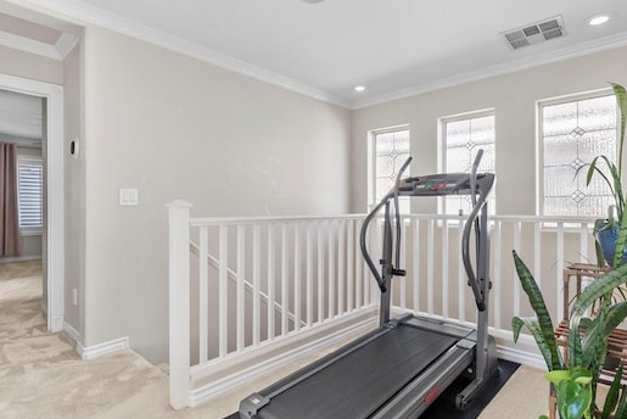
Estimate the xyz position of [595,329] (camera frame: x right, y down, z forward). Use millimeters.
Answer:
(810, 344, 1033)

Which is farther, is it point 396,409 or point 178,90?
point 178,90

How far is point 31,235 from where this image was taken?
7179 mm

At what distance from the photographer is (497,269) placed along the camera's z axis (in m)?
2.71

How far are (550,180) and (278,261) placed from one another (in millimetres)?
2834

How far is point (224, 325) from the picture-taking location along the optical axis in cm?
225

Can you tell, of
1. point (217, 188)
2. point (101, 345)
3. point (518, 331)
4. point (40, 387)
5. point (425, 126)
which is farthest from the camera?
point (425, 126)

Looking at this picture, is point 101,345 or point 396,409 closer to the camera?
point 396,409

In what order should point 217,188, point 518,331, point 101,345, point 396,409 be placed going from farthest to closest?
point 217,188, point 101,345, point 396,409, point 518,331

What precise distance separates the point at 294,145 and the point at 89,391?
2937mm

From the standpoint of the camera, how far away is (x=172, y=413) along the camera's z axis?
1920mm

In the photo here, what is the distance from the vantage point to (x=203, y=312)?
214 cm

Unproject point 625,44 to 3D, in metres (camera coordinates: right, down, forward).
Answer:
(2.55, -1.35, 2.94)

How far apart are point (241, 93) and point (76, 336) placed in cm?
258

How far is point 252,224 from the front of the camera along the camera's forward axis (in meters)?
2.43

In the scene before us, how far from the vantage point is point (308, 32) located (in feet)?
9.51

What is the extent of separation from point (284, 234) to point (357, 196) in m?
2.52

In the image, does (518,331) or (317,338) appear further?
(317,338)

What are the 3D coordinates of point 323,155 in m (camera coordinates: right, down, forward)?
(0.12, -0.69, 4.52)

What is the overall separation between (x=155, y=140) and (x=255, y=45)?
120 cm

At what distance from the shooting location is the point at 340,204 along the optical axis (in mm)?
4776

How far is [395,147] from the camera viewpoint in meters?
4.62

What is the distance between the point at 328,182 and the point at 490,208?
1.89 m
